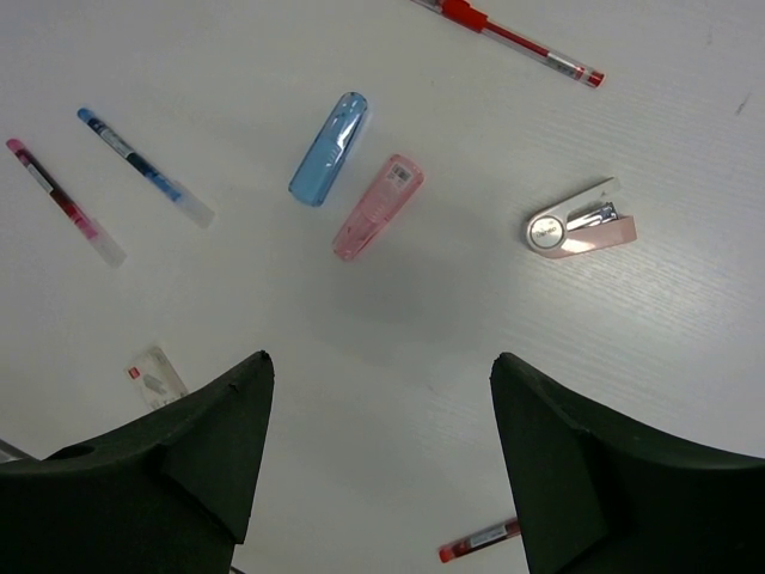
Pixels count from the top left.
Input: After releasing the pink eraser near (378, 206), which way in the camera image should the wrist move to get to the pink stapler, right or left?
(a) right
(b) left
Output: (a) right
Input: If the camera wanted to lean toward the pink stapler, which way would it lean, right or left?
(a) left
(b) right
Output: (b) right
